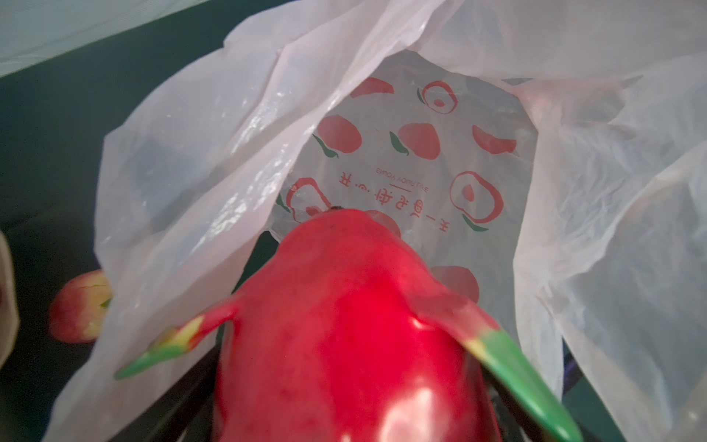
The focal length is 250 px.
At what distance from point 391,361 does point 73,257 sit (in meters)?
0.308

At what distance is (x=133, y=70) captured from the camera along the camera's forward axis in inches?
11.24

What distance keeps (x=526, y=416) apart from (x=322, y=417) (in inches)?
1.89

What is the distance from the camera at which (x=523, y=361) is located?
0.060 metres

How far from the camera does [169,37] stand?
0.306m

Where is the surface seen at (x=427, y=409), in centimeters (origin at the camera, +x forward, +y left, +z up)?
(5.9, -1.8, -4.3)

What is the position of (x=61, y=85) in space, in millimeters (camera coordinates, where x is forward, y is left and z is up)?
(267, 313, 131)

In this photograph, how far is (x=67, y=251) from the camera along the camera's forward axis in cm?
22.3

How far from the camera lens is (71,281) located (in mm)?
188

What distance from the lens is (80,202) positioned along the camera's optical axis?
0.237 m

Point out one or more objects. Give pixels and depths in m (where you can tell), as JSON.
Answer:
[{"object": "red-green dragon fruit", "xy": [344, 326]}, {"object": "red-yellow apple", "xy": [78, 306], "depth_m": 0.179}]

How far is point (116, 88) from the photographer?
27.6 cm

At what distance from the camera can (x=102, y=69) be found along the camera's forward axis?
11.02 inches
